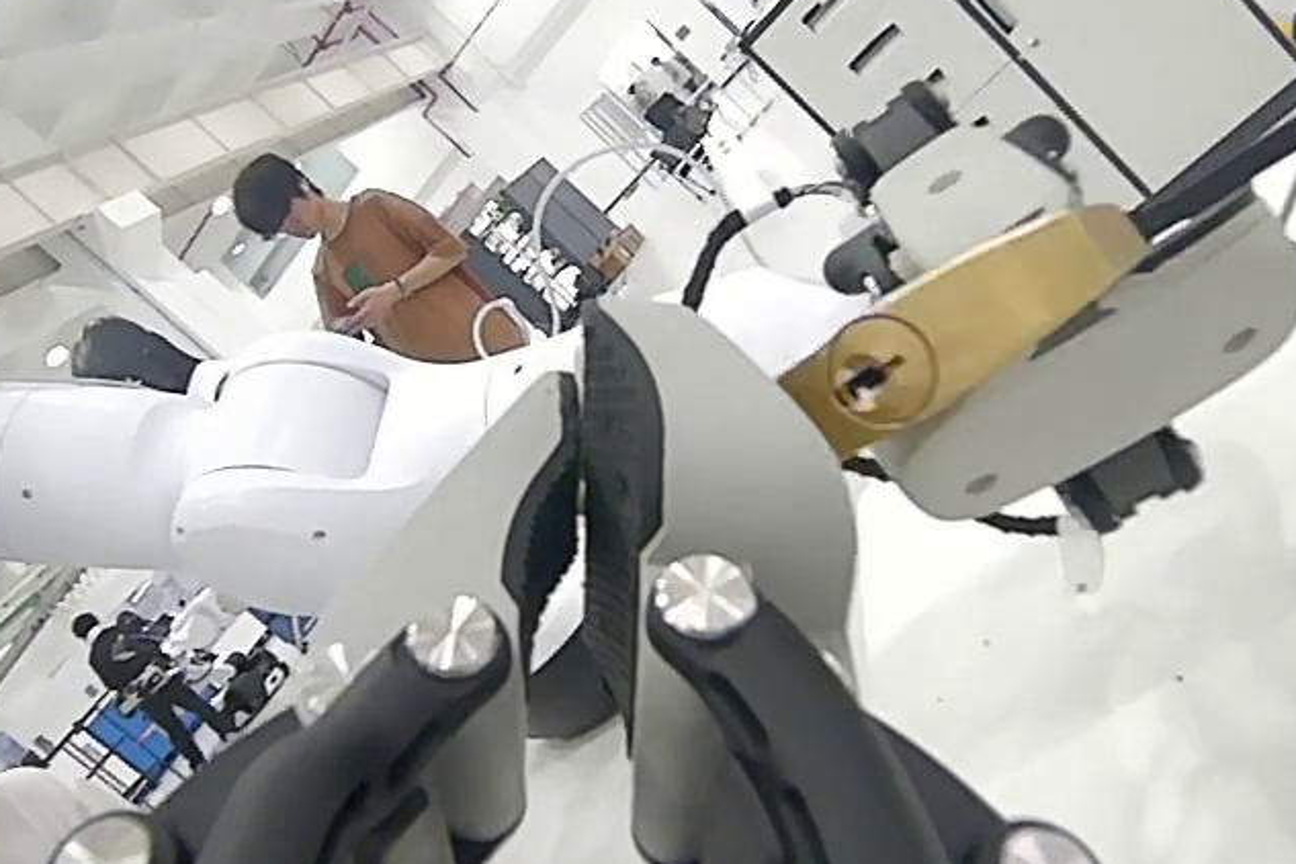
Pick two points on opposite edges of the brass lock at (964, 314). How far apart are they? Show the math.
Real size ≈ 1.5 cm
Opposite edges: (934, 270), (1002, 370)
Size in pixels = √((1002 − 934)² + (370 − 270)²) = 121 px
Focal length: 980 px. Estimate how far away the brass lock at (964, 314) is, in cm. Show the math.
Depth = focal length × real size ÷ size in pixels = 980 × 1.5 ÷ 121 = 12.1 cm
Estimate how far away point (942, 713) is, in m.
0.399
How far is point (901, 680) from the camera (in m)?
0.437
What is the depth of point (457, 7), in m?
6.283
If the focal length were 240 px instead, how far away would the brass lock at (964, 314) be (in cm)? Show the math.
Depth = focal length × real size ÷ size in pixels = 240 × 1.5 ÷ 121 = 3.0 cm
